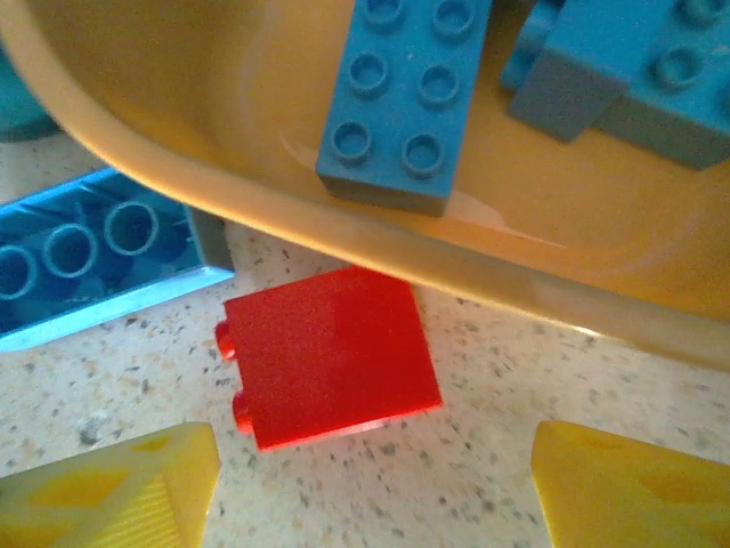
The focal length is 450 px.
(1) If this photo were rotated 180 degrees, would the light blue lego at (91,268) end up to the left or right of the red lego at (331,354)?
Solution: right
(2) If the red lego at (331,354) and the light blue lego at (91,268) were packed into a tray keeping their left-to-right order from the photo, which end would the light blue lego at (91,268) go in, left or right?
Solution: left
